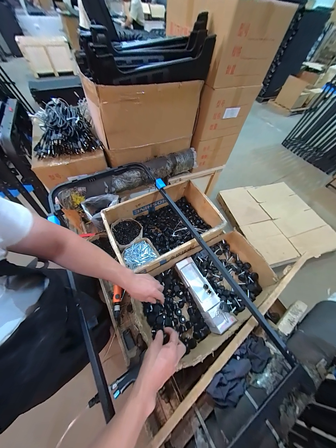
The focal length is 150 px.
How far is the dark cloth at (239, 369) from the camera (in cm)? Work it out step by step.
Edge pixels: (264, 341), (215, 403)
Physical size ≈ 24.3 cm
Size in the image = √((264 − 215)² + (403 − 341)²) = 79 px
Depth = focal length × physical size ÷ size in the image = 150 × 24.3 ÷ 79 = 46.1 cm
